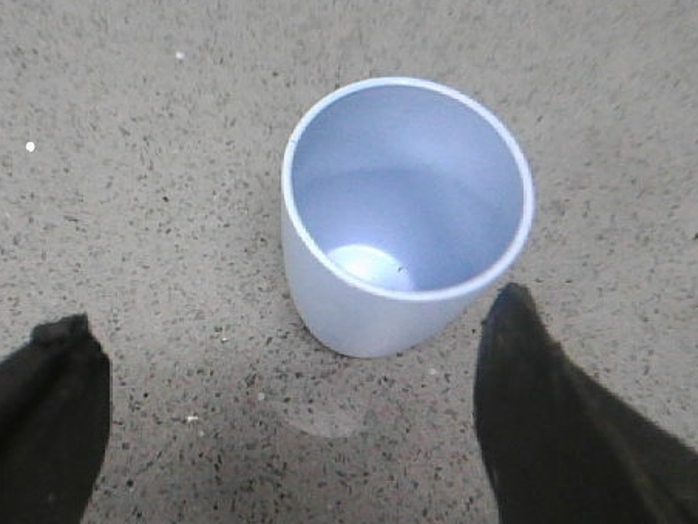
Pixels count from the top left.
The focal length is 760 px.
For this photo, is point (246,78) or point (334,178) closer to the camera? Point (334,178)
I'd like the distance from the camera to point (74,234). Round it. ~33 centimeters
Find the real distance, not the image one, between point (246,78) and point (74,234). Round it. ~11 centimeters
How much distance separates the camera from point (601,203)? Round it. ~37 centimeters
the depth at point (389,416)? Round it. ~31 centimeters
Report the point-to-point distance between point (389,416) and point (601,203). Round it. ~15 centimeters
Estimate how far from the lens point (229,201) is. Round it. ~34 centimeters
